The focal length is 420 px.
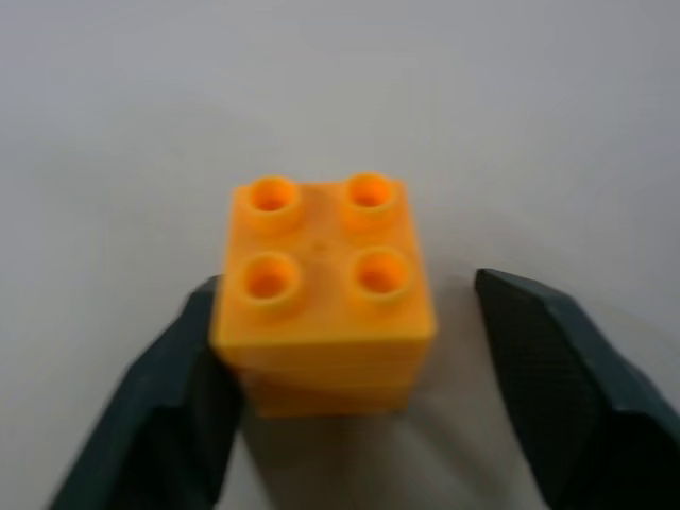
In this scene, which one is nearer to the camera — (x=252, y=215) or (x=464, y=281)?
(x=252, y=215)

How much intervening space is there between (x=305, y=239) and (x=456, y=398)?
45 mm

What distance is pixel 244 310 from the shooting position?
0.209 ft

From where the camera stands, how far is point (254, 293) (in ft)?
0.217

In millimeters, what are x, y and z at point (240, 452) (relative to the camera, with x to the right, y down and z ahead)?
(-19, 37, 79)

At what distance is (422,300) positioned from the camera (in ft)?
0.213

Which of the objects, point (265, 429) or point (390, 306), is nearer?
point (390, 306)

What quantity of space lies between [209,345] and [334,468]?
34 mm

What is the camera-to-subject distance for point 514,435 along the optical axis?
79 mm

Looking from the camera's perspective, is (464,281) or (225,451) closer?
(225,451)

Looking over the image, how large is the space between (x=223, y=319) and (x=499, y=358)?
56mm

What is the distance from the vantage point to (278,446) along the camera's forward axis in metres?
0.080

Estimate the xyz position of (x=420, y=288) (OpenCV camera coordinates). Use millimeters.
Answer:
(13, 5, 66)

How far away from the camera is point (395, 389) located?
0.076 m

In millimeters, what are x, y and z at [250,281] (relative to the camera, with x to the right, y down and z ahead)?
(-14, 4, 66)

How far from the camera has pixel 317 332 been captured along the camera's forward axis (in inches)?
2.43

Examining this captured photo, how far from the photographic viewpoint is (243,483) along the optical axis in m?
0.076

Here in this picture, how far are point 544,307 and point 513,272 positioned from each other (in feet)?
0.085

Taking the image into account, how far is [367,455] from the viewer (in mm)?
80
